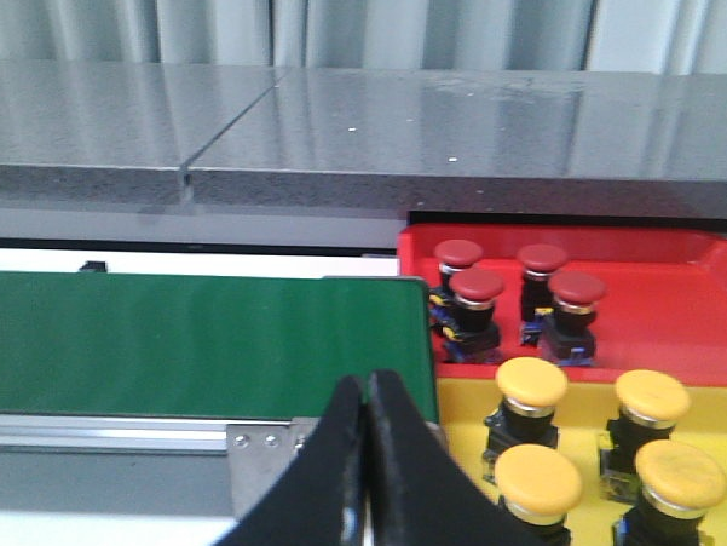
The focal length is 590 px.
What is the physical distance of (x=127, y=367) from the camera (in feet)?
1.136

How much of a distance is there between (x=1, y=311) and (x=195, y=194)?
0.768ft

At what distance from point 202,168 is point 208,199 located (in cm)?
3.2

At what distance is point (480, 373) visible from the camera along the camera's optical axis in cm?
40.3

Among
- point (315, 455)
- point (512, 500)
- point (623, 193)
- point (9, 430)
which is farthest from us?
point (623, 193)

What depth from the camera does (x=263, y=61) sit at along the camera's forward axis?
1151 millimetres

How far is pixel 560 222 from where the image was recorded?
0.603 metres

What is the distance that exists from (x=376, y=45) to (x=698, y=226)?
2.446 feet

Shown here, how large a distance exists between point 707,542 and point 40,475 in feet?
1.197

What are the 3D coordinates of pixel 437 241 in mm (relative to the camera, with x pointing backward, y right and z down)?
(-613, 76, -33)

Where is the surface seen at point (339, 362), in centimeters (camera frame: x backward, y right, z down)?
(-35.1, -1.4, 5.2)

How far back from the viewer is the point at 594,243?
60.0 centimetres

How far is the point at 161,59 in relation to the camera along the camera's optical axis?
1.166 meters

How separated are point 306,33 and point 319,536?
1185 mm

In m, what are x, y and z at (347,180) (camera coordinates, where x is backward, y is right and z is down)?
(-0.579, -0.015, -0.090)

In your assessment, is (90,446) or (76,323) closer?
(90,446)

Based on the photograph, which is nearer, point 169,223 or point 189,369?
point 189,369

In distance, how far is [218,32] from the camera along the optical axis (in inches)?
44.44

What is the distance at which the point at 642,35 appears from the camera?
1.074 metres

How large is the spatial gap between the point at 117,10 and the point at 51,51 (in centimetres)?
16.8

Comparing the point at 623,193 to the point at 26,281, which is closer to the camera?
the point at 26,281

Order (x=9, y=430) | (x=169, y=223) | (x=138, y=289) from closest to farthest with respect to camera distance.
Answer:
(x=9, y=430)
(x=138, y=289)
(x=169, y=223)

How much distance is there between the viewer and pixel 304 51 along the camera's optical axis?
1155mm
